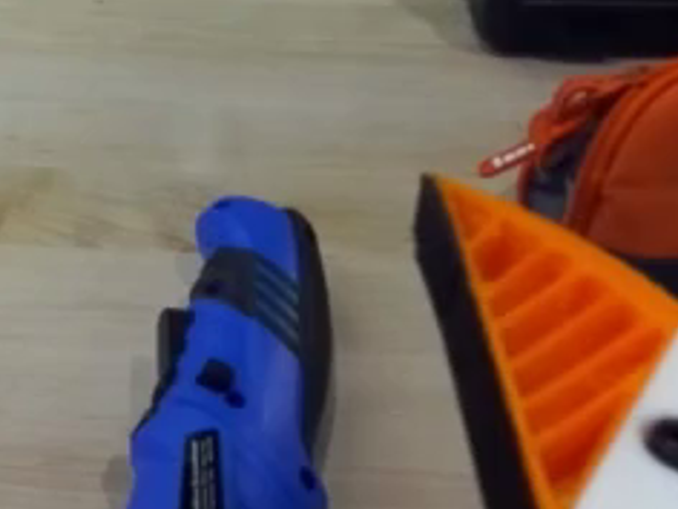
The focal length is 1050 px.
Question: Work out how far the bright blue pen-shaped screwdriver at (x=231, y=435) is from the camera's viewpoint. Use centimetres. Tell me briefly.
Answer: 29.3 centimetres or so.

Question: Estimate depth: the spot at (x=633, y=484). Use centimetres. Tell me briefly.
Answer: I'd say 12.5 centimetres.

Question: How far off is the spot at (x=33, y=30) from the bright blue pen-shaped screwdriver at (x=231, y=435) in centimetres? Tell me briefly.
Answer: They're about 28.2 centimetres apart.

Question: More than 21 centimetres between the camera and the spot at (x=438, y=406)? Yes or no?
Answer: yes

